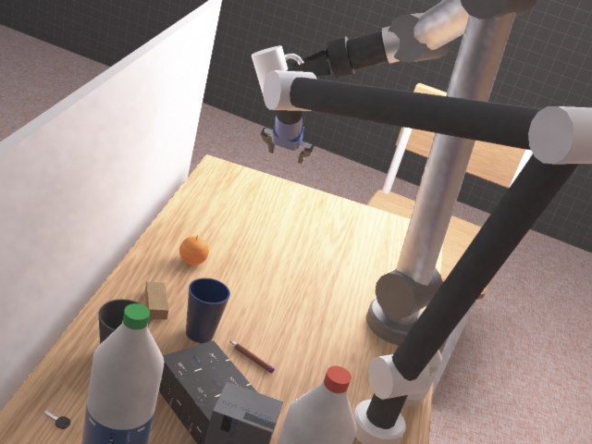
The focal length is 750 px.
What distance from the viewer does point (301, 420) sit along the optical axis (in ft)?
2.94

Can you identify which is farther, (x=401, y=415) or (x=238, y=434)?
(x=401, y=415)

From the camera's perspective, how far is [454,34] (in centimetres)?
135.0

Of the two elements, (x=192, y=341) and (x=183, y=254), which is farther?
(x=183, y=254)

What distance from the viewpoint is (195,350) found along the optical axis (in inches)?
48.29

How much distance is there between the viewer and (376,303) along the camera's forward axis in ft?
4.98

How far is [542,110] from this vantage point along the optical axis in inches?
34.37

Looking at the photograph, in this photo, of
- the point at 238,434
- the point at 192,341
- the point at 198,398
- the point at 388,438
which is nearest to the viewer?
the point at 238,434

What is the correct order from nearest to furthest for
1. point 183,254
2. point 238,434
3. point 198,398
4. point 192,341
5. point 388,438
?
point 238,434 → point 198,398 → point 388,438 → point 192,341 → point 183,254

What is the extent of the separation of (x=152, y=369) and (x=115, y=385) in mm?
48

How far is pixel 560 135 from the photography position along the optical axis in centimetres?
85.2

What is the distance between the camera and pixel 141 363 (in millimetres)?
899

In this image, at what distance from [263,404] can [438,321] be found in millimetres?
277

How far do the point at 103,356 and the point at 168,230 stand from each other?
2.409ft

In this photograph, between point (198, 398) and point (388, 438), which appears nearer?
point (198, 398)

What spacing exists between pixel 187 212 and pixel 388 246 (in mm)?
486

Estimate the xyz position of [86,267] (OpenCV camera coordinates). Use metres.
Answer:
(-0.402, 0.088, 1.421)

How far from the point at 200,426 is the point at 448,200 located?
1.931ft

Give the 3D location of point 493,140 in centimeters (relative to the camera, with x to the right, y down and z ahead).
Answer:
(24.8, -10.3, 94.7)

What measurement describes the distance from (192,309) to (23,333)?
11.11 inches

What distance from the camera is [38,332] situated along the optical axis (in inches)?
50.22

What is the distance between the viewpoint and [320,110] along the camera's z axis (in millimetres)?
1197

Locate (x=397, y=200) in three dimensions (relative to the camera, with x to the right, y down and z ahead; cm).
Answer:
(34.1, -7.3, 253.0)
